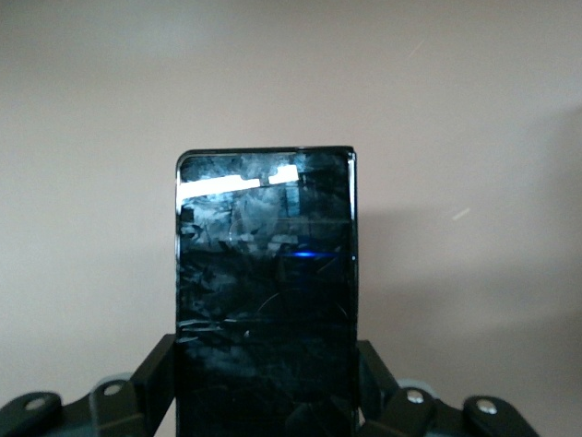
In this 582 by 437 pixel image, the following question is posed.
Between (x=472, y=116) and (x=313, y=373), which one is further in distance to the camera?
(x=472, y=116)

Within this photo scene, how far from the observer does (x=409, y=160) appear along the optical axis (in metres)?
0.276

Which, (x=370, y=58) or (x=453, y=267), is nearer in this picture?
(x=453, y=267)

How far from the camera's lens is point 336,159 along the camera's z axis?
144mm

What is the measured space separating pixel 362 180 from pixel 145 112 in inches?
7.51

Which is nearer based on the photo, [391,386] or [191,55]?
[391,386]

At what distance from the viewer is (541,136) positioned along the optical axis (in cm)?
26.7

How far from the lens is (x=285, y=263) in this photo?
14.3 cm

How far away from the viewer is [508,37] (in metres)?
0.276

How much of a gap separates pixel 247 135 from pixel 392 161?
0.117 meters

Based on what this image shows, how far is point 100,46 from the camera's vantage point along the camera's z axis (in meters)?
0.313

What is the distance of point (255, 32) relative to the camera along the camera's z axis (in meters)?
0.299

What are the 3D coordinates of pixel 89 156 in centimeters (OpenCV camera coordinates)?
(-17.3, -5.3, 30.5)

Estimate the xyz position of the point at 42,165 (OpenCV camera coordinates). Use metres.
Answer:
(-0.215, -0.046, 0.309)

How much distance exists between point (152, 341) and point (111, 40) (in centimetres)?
26.1

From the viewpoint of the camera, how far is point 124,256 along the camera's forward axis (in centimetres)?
29.4

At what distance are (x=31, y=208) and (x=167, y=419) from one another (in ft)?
0.691
